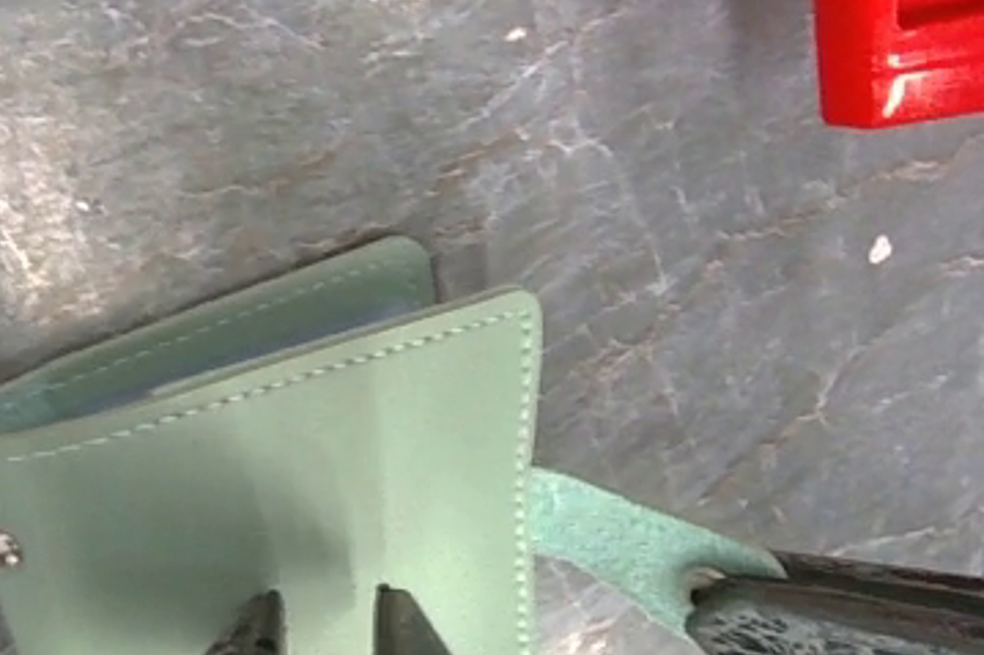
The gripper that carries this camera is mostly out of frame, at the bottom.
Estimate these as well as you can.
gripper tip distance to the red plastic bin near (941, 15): 0.12 m
